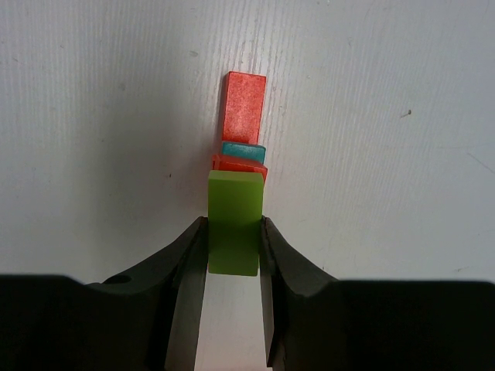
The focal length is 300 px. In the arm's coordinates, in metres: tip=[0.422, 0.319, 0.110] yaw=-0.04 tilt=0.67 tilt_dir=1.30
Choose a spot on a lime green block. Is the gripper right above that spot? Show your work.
Lime green block: at (234, 191)
Spot straight below the gripper: (234, 223)
Gap right in the picture ≈ -0.001 m
Gap up in the picture ≈ 0.019 m
Picture right, in the arm's axes = (cos(yaw), sin(yaw)) = (cos(-0.04), sin(-0.04)) = (0.999, -0.040)
Picture up, in the arm's axes = (-sin(yaw), cos(yaw)) = (0.040, 0.999)
Move = gap right × picture right + gap up × picture up = -0.001 × (0.999, -0.040) + 0.019 × (0.040, 0.999) = (0.000, 0.019) m
Target = tip + move = (0.422, 0.319) + (0.000, 0.019) = (0.422, 0.338) m
Length of the move = √(0.000² + 0.019²) = 0.019 m
Lined up (within 0.02 m)? 0.019 < 0.02, so yes
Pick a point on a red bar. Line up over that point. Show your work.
Red bar: at (244, 96)
Spot straight below the gripper: (234, 223)
Gap right in the picture ≈ 0.016 m
Gap up in the picture ≈ 0.065 m
Picture right, in the arm's axes = (cos(yaw), sin(yaw)) = (cos(-0.04), sin(-0.04)) = (0.999, -0.040)
Picture up, in the arm's axes = (-sin(yaw), cos(yaw)) = (0.040, 0.999)
Move = gap right × picture right + gap up × picture up = 0.016 × (0.999, -0.040) + 0.065 × (0.040, 0.999) = (0.019, 0.064) m
Target = tip + move = (0.422, 0.319) + (0.019, 0.064) = (0.441, 0.383) m
Length of the move = √(0.019² + 0.064²) = 0.067 m
Lined up before moving (within 0.02 m)? 0.067 ≥ 0.02, so no
